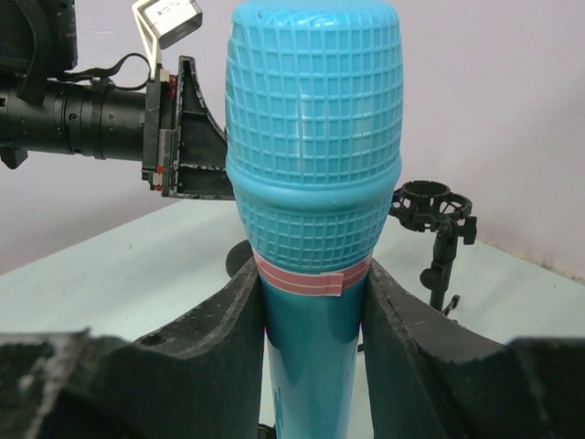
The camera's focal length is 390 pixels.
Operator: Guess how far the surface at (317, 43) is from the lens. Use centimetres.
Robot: 7.3 cm.
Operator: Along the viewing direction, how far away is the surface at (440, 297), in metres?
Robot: 0.392 m.
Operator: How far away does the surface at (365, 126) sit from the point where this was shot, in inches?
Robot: 3.2 in.
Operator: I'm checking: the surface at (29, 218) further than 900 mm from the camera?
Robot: No.
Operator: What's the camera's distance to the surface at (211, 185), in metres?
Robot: 0.307 m.
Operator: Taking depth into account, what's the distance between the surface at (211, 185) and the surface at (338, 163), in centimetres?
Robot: 23.5 cm.
